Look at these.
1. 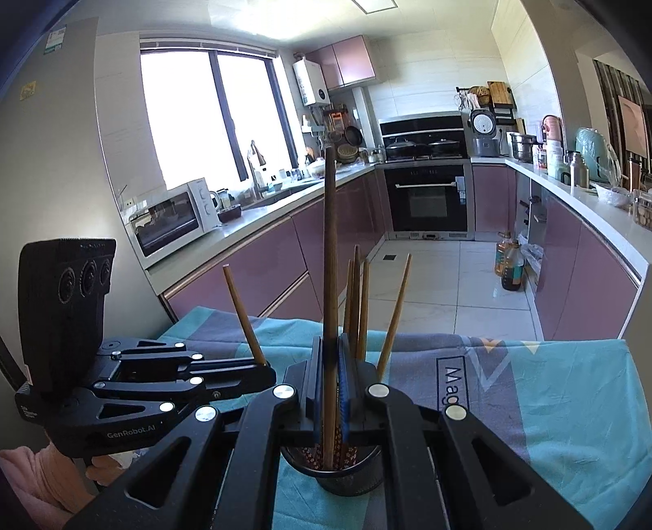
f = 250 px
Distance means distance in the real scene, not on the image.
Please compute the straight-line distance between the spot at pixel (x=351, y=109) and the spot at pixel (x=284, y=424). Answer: 3.03 m.
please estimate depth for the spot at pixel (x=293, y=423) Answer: 0.06 m.
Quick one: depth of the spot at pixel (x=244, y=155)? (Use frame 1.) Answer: 1.69 m.
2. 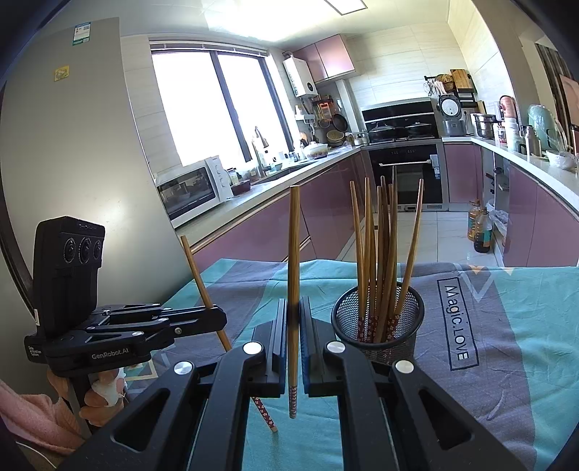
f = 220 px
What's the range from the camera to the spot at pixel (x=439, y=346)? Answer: 0.21 m.
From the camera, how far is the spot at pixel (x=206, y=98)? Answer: 1.41 m.
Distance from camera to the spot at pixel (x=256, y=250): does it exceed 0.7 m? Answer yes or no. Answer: Yes.
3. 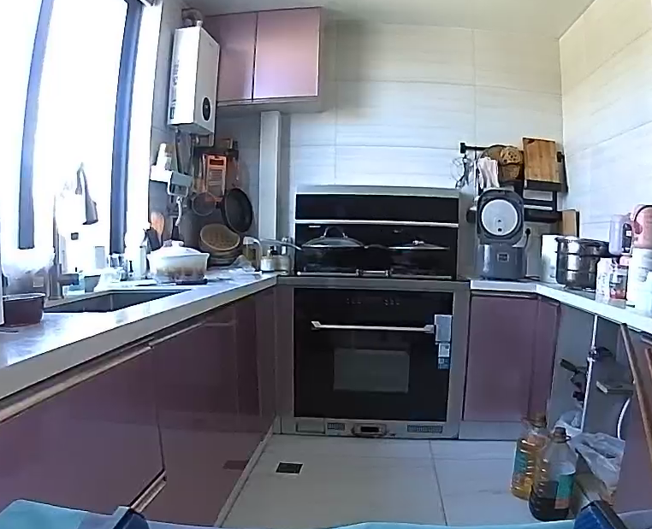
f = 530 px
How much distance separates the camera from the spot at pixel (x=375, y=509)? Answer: 1.76 m.
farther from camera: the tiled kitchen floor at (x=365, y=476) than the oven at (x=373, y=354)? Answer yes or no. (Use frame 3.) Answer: No.
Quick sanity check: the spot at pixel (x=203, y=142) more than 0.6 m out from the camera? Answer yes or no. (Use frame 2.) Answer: Yes.
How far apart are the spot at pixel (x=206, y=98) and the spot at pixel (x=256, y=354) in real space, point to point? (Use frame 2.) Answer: 1.97 m.
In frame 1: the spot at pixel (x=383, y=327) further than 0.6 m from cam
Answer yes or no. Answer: Yes.
